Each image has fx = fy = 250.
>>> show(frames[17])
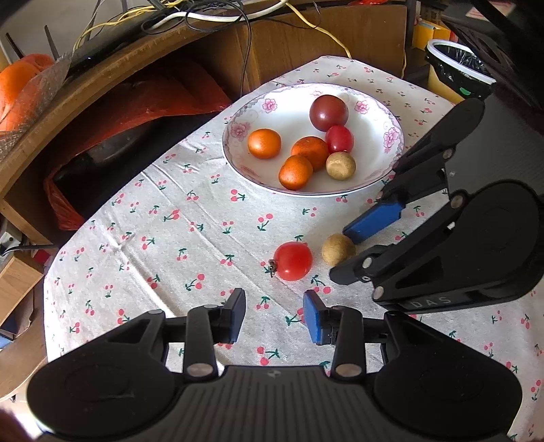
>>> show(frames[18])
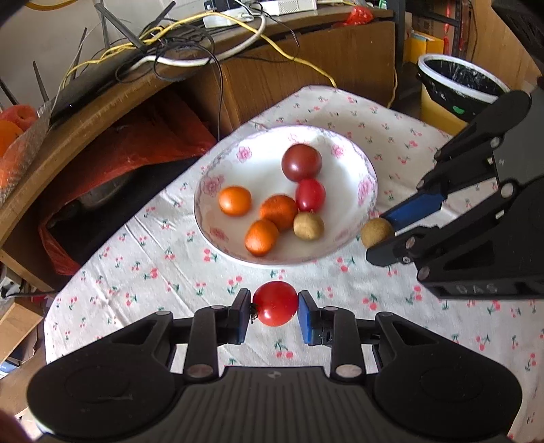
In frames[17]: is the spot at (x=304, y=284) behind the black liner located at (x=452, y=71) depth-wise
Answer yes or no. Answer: no
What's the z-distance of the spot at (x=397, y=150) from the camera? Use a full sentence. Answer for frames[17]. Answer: The spot at (x=397, y=150) has a depth from the camera of 19.7cm.
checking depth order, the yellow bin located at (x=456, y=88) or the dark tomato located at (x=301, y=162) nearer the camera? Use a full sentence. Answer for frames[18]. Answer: For the yellow bin located at (x=456, y=88) versus the dark tomato located at (x=301, y=162), closer to the camera is the dark tomato.
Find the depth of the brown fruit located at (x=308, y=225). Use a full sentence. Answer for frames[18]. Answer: From the lens, the brown fruit located at (x=308, y=225) is about 20.5cm away.
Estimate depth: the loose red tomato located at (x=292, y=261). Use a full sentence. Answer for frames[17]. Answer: The loose red tomato located at (x=292, y=261) lies at roughly 17.1cm from the camera.
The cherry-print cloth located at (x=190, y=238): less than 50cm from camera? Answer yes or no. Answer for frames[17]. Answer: yes
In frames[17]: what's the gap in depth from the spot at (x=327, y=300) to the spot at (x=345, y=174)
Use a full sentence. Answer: The distance from the camera to the spot at (x=345, y=174) minus the distance to the spot at (x=327, y=300) comes out to 2.9cm.
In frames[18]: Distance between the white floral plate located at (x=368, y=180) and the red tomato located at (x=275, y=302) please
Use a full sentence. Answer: The white floral plate located at (x=368, y=180) and the red tomato located at (x=275, y=302) sit about 14.7cm from each other.
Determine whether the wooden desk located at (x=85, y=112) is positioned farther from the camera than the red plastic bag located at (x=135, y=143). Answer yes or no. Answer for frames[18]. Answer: no
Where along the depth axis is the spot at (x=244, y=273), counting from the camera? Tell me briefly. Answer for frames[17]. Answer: The spot at (x=244, y=273) is at a depth of 19.4cm.
